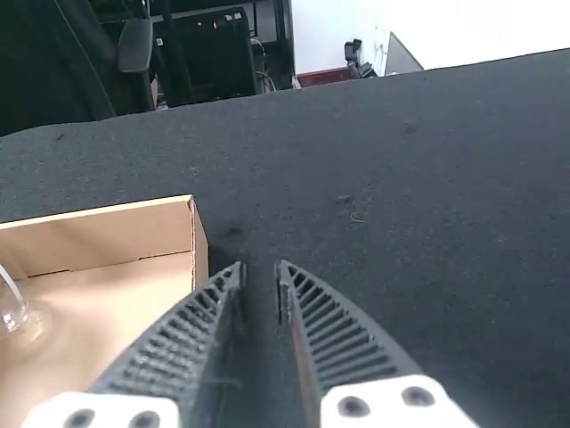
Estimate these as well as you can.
From where the picture was taken, the point at (362, 221) is about 11.2 inches away.
The camera sees the point at (157, 287) at a depth of 10.3 inches.
The point at (354, 202) and the point at (362, 221) sit about 0.7 inches from each other.
Depth comparison of the point at (324, 171) and the point at (177, 379): the farther is the point at (324, 171).
Looking through the camera, the point at (354, 202) is about 11.7 inches away.
Comparing the point at (374, 199) and the point at (147, 316), the smaller distance from the camera belongs to the point at (147, 316).
